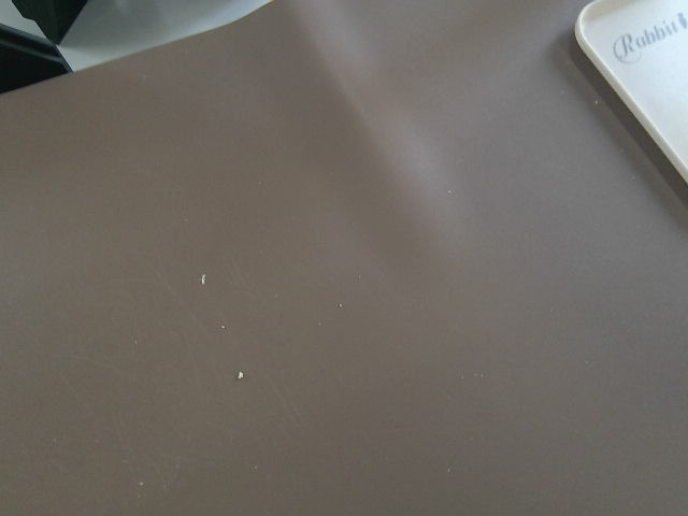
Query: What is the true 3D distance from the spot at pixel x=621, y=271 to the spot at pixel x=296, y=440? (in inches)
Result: 10.3 inches
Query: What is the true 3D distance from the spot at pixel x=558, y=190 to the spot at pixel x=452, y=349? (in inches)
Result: 6.0 inches
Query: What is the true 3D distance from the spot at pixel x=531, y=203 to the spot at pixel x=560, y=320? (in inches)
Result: 3.6 inches
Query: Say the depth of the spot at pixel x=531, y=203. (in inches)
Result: 14.9 inches
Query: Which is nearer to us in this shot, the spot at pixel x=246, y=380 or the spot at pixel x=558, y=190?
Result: the spot at pixel x=246, y=380
